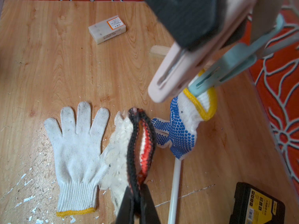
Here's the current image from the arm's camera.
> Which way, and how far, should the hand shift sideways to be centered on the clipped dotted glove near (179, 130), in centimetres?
right: 4.9 cm
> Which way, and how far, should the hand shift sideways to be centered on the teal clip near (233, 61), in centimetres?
right: 7.4 cm
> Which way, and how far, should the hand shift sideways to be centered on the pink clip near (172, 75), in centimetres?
right: 1.7 cm
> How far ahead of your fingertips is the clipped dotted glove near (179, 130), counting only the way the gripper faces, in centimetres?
7.2 cm
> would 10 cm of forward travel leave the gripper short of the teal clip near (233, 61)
no
